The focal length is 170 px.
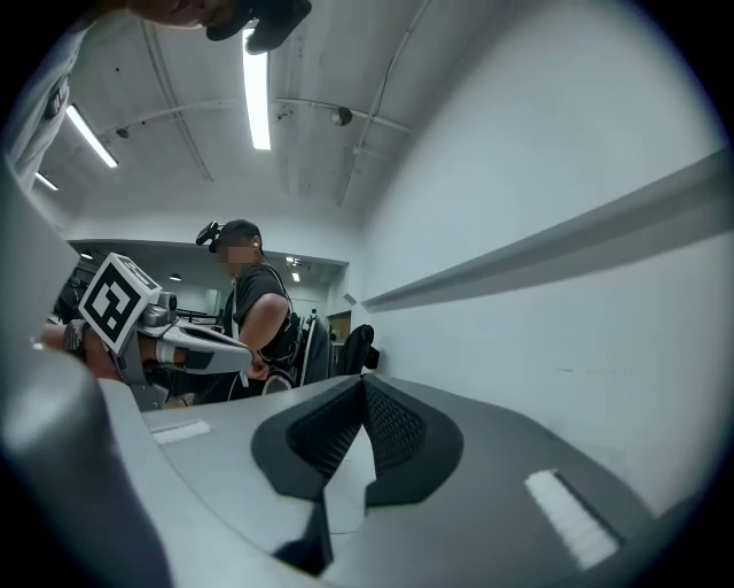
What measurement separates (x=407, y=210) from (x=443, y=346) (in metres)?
1.156

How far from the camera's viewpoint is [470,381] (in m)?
0.825

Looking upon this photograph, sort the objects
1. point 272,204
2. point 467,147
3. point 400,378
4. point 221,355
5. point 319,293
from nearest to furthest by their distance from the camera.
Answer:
point 221,355, point 467,147, point 400,378, point 272,204, point 319,293

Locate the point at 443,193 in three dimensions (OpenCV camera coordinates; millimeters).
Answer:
(487, -634, 989)

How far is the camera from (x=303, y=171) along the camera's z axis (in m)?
2.203

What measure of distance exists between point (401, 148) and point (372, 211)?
3.275 feet

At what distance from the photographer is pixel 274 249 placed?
241.2cm

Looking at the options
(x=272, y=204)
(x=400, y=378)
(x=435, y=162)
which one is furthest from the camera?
(x=272, y=204)

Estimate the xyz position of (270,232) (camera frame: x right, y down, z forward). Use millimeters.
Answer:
(-1545, -905, 2405)

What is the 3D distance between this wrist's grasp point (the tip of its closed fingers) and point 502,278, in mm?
938

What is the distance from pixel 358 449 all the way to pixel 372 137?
2.482 meters

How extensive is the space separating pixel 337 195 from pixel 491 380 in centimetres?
316.5

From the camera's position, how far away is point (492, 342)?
2.458 feet

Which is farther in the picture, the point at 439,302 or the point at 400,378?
the point at 400,378

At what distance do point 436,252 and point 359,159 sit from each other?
1694 millimetres

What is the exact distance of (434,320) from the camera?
1.226 meters

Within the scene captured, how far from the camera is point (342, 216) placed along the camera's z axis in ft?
9.258

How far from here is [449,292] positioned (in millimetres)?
1114

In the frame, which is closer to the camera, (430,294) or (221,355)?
(221,355)

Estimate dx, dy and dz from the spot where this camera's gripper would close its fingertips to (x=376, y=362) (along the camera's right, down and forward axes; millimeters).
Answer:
(97, 765, 1761)

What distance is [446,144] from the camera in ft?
3.033

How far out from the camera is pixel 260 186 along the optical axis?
92.78 inches

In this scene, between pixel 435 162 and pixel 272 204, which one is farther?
pixel 272 204

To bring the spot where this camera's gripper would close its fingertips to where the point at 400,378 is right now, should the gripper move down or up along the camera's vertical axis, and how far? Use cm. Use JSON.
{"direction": "down", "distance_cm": 79.5}

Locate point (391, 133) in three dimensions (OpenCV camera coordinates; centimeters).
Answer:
(24.7, -169.6, 147.5)

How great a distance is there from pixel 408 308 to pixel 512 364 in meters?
1.020

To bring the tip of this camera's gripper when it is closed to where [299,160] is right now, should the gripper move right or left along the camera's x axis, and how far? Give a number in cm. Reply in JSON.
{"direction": "left", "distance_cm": 95.3}
